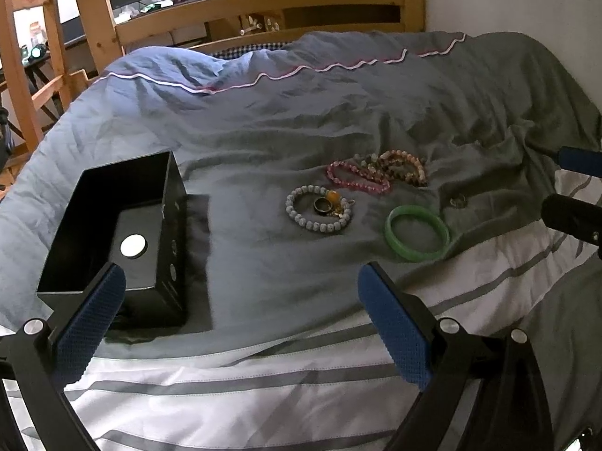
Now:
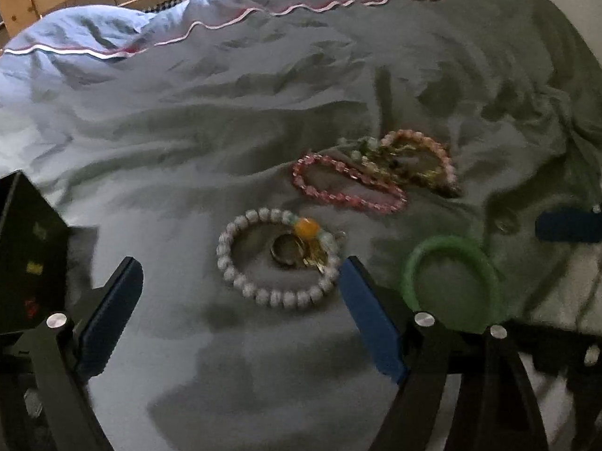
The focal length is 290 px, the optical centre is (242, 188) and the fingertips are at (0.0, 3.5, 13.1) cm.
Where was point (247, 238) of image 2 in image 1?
[301, 199]
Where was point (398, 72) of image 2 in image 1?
[397, 115]
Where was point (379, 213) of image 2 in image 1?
[374, 192]
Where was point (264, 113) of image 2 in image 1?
[311, 138]
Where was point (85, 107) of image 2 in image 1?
[188, 125]
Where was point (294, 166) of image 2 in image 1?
[328, 167]
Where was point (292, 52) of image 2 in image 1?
[329, 101]
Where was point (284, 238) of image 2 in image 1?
[320, 200]
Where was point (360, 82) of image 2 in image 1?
[371, 122]
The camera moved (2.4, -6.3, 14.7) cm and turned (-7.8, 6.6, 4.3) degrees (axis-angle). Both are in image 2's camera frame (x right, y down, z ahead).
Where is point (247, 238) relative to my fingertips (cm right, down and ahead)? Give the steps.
Same point in image 1: (301, 199)
Lens distortion: small
Without the rotation = (301, 199) rotated by (7.8, -6.6, -4.3) degrees = (266, 156)
Disparity in y = 156 - 238 = -82 px
Pixels from centre = 156 - 188 = -32 px
Depth = (focal length × move down - pixels from centre × move ahead) / disparity = (290 × (-6.3) - (-32) × 14.7) / (-82) = (-1827 - (-470.4)) / (-82) = -1356.6 / (-82) = 16.5 cm
Right of the camera = (x - centre x) × depth / focal length = (247 - 242) × 16.5 / 290 = 0.3 cm
Down from the camera = (y - centre y) × depth / focal length = (238 - 188) × 16.5 / 290 = 2.8 cm
From the fingertips = (right, down, depth) - fingertips = (0.3, 2.8, 16.5) - (0.0, 3.5, 13.1) = (0.3, -0.7, 3.4) cm
Between the fingers? no
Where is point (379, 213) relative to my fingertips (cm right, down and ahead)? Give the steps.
Same point in image 1: (374, 192)
Lens distortion: small
Without the rotation = (374, 192) rotated by (7.8, -6.6, -4.3) degrees = (335, 145)
Disparity in y = 145 - 213 = -68 px
Pixels from centre = 145 - 188 = -43 px
Depth = (focal length × move down - pixels from centre × move ahead) / disparity = (290 × (-6.3) - (-43) × 14.7) / (-68) = (-1827 - (-632.1)) / (-68) = -1194.9 / (-68) = 17.6 cm
Right of the camera ≈ 9.0 cm
Down from the camera ≈ 1.6 cm
From the fingertips = (right, down, depth) - fingertips = (9.0, 1.6, 17.6) - (0.0, 3.5, 13.1) = (9.0, -1.9, 4.5) cm
Between the fingers? no
